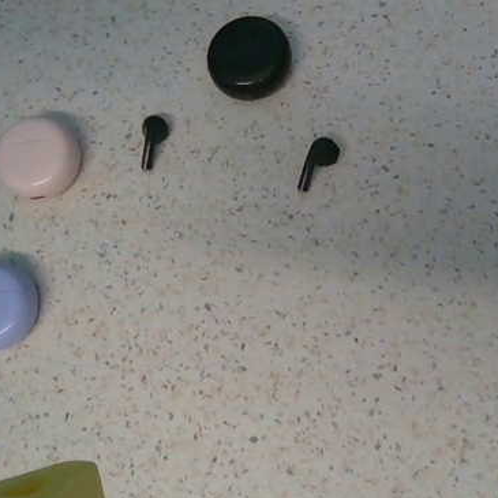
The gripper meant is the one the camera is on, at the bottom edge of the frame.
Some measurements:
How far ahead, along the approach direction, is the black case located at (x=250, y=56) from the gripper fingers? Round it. ~26 centimetres
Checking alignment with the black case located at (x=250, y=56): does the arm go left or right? left
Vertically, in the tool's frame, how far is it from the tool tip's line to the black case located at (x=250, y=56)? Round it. up by 6 centimetres
